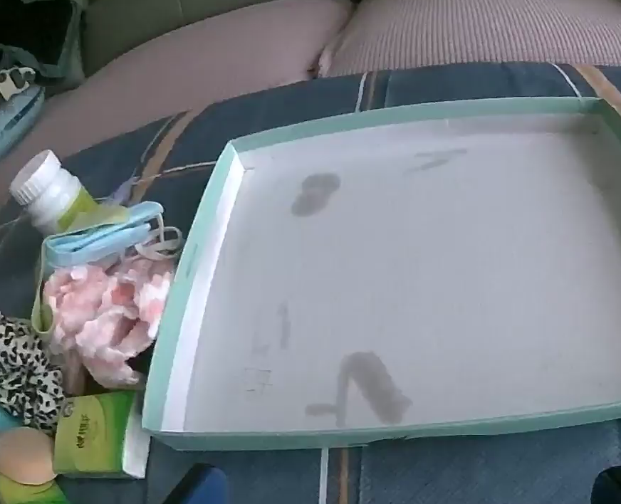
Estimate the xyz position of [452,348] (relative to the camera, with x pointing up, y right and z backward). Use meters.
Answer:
(-0.046, 0.068, -0.198)

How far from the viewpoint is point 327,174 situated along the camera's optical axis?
31.6cm

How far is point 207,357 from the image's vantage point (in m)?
0.241

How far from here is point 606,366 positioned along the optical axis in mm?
164

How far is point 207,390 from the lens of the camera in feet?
0.742

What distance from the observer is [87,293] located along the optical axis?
0.734 ft

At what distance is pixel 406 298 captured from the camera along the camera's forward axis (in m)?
0.225

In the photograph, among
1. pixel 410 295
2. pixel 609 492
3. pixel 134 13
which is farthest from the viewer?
pixel 134 13

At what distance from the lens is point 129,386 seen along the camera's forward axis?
21.4cm

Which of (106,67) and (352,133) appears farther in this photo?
(106,67)

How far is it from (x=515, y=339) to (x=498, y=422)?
56mm

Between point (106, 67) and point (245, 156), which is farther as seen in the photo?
point (106, 67)

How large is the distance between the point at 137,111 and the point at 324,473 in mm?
596

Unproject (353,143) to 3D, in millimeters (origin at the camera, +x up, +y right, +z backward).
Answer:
(82, 30, -323)

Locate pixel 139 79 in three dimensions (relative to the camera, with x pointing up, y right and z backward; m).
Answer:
(0.328, -0.327, -0.729)

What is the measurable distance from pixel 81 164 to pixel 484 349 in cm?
54.3

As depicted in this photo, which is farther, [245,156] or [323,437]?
[245,156]

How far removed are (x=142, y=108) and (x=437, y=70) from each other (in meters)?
0.427

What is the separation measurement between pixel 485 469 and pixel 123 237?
0.242 meters

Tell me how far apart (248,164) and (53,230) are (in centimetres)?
18.2

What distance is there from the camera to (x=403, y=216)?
266mm

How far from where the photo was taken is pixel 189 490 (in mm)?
87

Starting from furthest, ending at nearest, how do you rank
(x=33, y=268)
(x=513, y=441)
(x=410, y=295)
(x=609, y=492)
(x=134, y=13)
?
(x=134, y=13)
(x=33, y=268)
(x=410, y=295)
(x=513, y=441)
(x=609, y=492)
